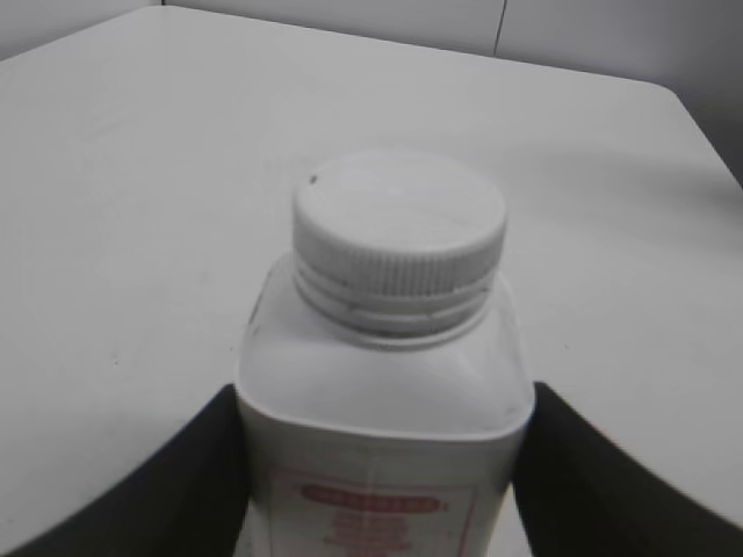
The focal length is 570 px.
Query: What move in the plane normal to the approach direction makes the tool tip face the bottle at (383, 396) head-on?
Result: left 0.0 inches, up 0.7 inches
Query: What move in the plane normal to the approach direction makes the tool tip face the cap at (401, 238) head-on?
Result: right 0.1 inches, up 1.8 inches
